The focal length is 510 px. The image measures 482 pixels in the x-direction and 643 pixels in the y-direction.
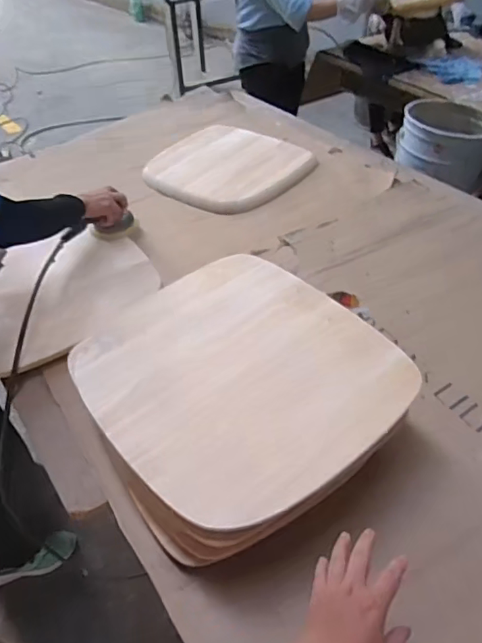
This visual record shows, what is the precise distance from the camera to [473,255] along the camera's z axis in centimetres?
115.4

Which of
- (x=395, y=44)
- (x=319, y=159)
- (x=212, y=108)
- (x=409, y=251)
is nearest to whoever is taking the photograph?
(x=409, y=251)

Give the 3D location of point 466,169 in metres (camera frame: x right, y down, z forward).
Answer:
(0.677, -0.456, 1.529)

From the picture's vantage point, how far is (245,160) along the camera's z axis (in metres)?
1.464

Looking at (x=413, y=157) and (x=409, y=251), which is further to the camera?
(x=413, y=157)

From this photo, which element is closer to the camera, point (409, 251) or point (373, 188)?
point (409, 251)

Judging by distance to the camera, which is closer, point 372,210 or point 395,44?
point 372,210

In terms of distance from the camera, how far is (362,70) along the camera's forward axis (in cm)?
216.5

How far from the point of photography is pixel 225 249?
1.196 meters

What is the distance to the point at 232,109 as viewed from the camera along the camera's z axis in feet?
5.958

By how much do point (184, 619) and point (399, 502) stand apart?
345 mm

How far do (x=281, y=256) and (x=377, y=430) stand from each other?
567 millimetres

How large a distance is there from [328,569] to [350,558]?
1.06 inches

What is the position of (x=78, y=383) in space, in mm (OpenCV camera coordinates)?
(-241, 93, 757)

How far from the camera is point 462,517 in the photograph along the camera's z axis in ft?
2.423

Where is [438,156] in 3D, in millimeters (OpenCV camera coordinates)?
(604, -505, 1561)

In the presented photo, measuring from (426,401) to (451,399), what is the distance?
0.044m

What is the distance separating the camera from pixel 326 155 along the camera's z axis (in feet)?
4.955

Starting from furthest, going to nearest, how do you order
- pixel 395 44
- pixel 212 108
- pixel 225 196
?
pixel 395 44, pixel 212 108, pixel 225 196

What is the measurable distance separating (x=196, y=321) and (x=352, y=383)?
26.5 centimetres

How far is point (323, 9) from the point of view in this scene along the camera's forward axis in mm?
1982

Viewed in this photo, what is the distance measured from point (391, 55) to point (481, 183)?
0.729 m

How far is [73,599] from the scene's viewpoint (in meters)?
1.395
